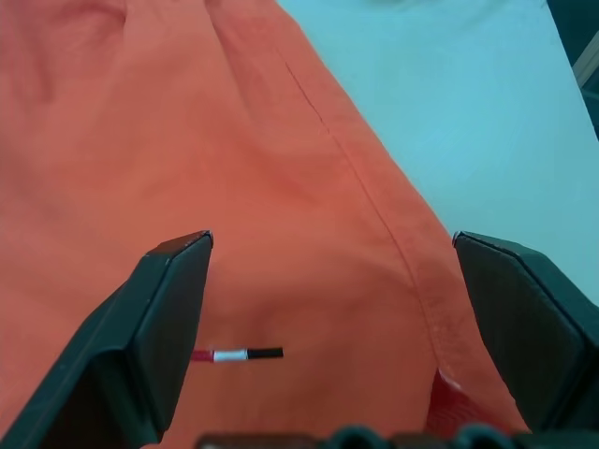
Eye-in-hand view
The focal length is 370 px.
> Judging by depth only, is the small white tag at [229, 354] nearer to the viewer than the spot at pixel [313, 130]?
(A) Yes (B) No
A
